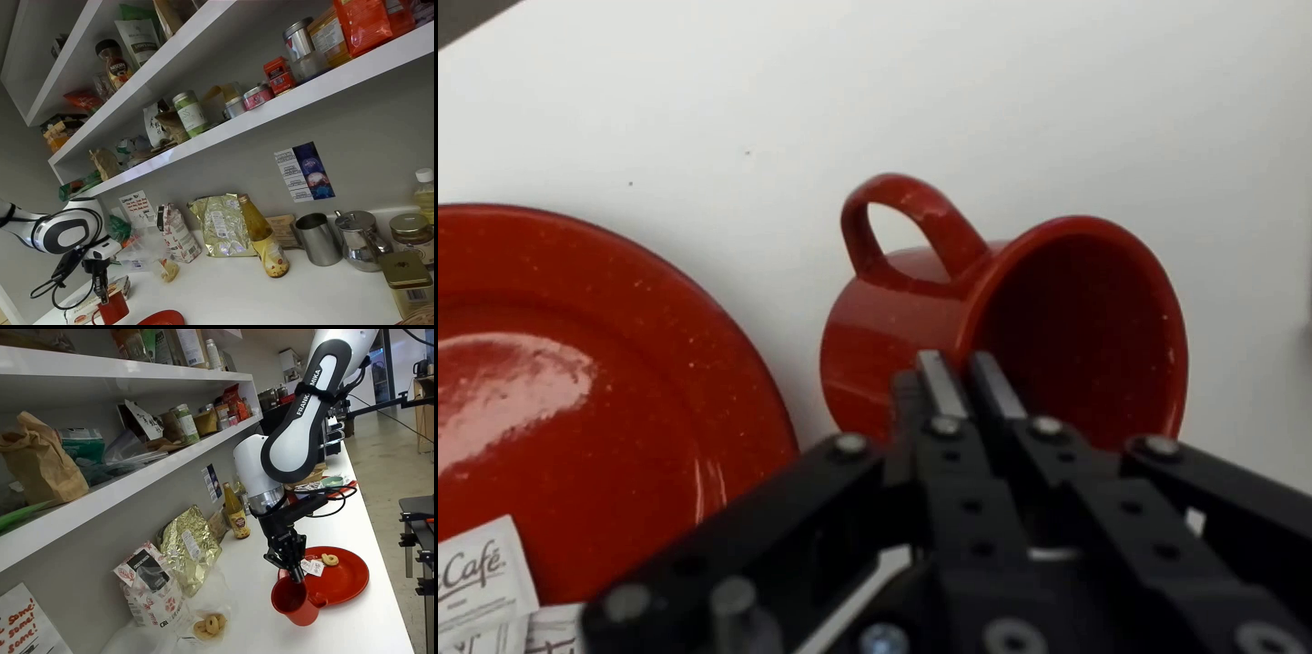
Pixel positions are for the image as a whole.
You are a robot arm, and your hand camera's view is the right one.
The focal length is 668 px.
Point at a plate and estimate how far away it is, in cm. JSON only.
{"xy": [548, 390], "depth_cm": 28.3}
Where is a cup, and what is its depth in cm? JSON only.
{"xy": [885, 317], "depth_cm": 20.7}
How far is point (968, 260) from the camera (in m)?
0.181
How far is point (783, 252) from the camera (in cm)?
29.6
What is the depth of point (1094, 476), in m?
0.108
